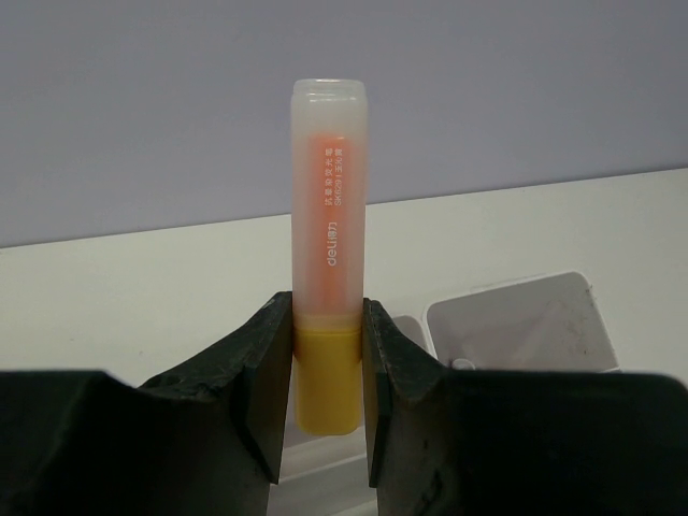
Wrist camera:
Tip to tip, the yellow-orange highlighter measures about 11cm.
The real-world width of the yellow-orange highlighter is close to 2cm.
The camera depth at the yellow-orange highlighter is 12cm.
